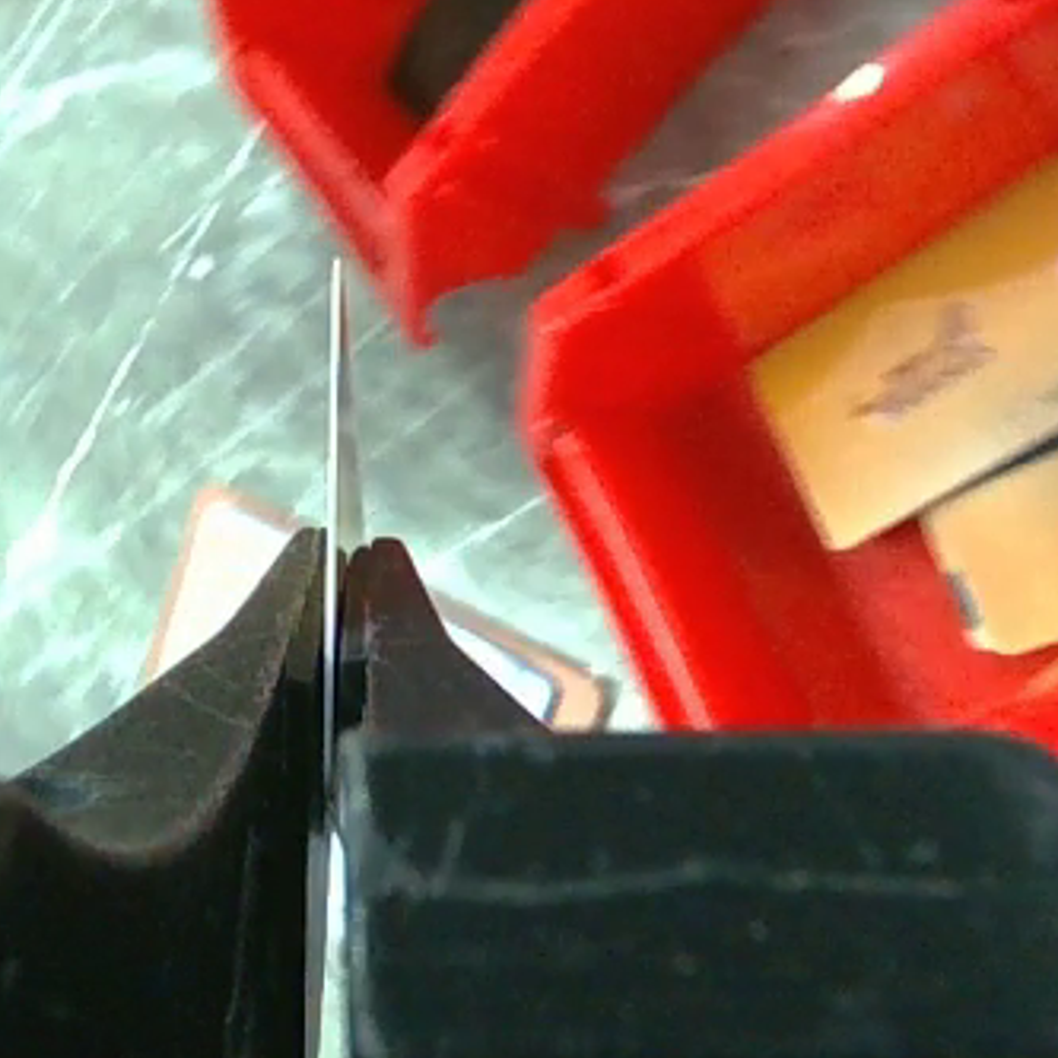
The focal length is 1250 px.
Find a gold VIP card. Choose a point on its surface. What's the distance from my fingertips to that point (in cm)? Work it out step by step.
Where the fingertips would meet: pixel (372, 545), depth ≈ 14.9 cm
Gold VIP card: pixel (1034, 316), depth ≈ 26.3 cm
Ahead = object depth − fingertip depth = 26.3 − 14.9 = 11.4 cm
Right of the fingertips ≈ 13.8 cm
Down from the fingertips ≈ -3.5 cm
Distance = √(ahead² + right² + down²) = √(11.4² + 13.8² + (-3.5)²) = 18.2 cm
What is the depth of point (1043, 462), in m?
0.259
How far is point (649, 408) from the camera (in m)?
0.316
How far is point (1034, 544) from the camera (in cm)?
26.0
